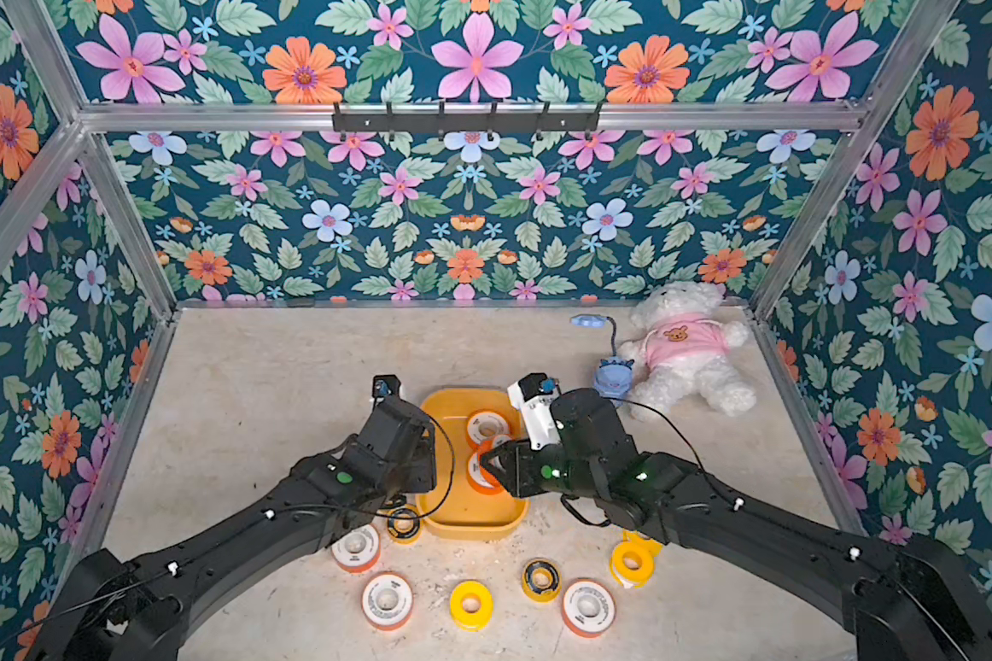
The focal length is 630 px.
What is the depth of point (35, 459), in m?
0.89
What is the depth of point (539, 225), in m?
1.13
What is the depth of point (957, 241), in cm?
81.3
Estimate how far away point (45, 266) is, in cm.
91.7
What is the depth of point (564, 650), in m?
0.83
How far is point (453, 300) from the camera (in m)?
1.26
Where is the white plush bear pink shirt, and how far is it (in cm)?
(682, 344), 105.2 cm
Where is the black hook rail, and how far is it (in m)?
(388, 120), 0.937 m
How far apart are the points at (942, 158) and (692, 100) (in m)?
0.33
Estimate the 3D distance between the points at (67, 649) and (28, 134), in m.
0.74
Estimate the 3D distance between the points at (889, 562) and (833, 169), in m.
0.78
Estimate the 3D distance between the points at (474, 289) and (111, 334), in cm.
66.8
